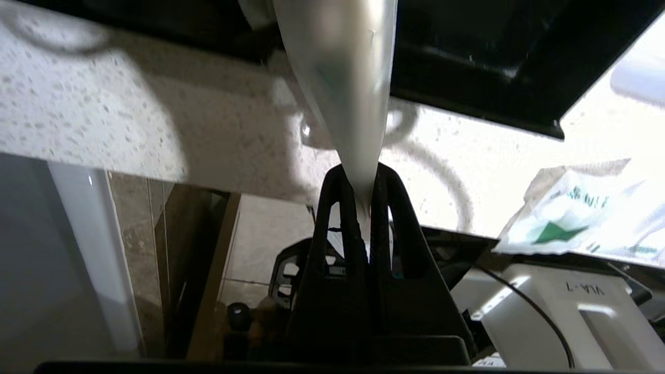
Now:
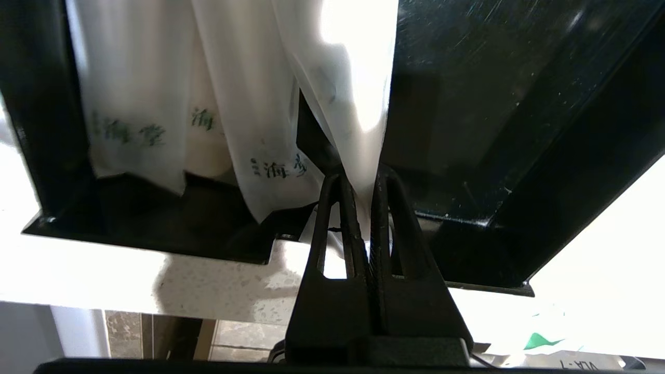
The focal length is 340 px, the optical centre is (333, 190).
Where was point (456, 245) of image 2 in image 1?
[479, 85]
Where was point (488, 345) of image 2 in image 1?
[500, 236]
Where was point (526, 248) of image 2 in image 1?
[560, 84]
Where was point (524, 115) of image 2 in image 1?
out of view
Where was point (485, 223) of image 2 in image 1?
[513, 72]
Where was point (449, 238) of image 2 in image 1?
[471, 79]
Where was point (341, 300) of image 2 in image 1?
on the gripper
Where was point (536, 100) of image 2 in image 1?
out of view
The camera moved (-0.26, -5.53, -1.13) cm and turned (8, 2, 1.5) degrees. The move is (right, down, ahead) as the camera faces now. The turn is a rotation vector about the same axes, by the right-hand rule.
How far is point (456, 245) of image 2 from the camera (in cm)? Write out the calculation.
In image 1: (479, 85)
Lens distortion: small
Without the rotation = (479, 85) rotated by (-8, -2, -1.5) degrees = (459, 133)
Shift in y = 133 − 245 = -112 px
Pixels from centre = 133 − 190 = -57 px
Depth = (focal length × move down − pixels from centre × move ahead) / shift = (340 × (-5.53) − (-57) × (-1.13)) / (-112) = (-1880.2 − 64.41) / (-112) = -1944.61 / (-112) = 17.4 cm
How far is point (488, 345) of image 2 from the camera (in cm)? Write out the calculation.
In image 1: (500, 236)
Lens distortion: small
Without the rotation = (500, 236) rotated by (-8, -2, -1.5) degrees = (492, 280)
Shift in y = 280 − 345 = -65 px
Pixels from centre = 280 − 190 = 90 px
Depth = (focal length × move down − pixels from centre × move ahead) / shift = (340 × (-5.53) − 90 × (-1.13)) / (-65) = (-1880.2 − (-101.7)) / (-65) = -1778.5 / (-65) = 27.4 cm
